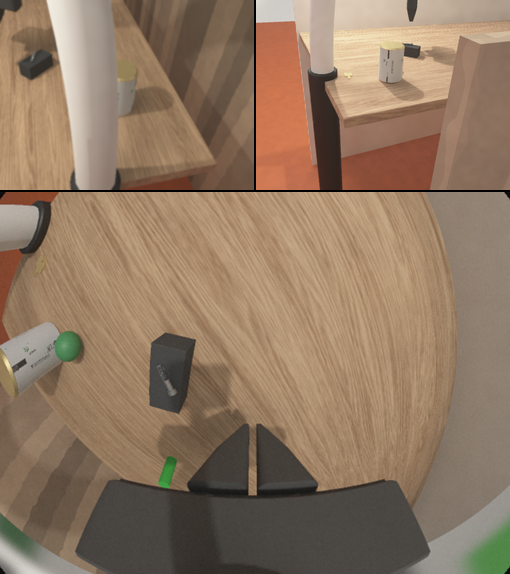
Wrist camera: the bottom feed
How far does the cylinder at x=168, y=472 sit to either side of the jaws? left: 14.1 centimetres
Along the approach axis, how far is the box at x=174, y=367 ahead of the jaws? 6.9 centimetres
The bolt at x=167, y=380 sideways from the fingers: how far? left: 8.5 centimetres
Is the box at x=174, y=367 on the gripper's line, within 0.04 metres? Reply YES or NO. NO
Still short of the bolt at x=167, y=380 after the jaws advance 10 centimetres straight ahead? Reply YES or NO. NO
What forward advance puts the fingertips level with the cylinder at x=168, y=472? 8.0 centimetres
